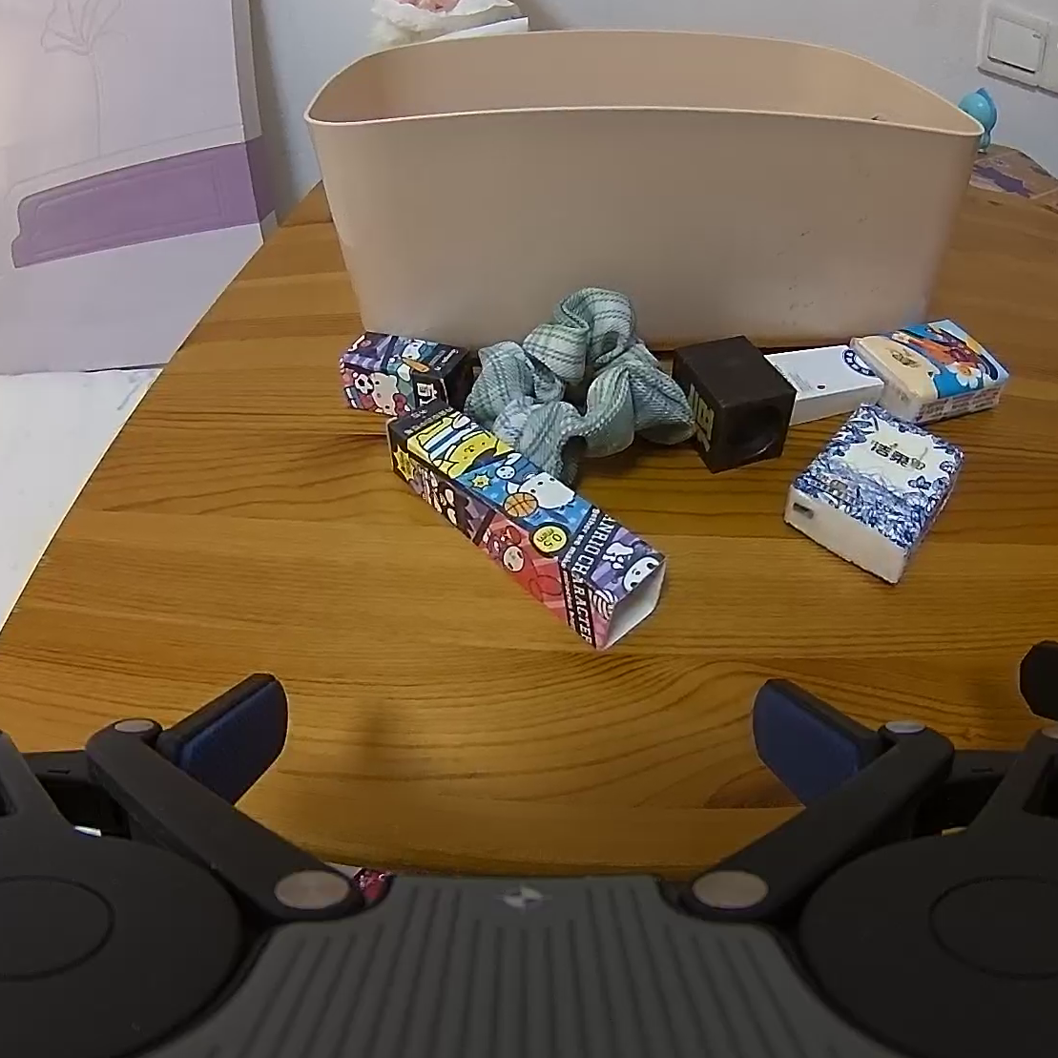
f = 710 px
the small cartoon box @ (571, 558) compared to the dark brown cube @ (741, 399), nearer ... The small cartoon box.
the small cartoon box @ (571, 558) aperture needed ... 3.3 centimetres.
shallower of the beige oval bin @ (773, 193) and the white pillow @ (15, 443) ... The beige oval bin.
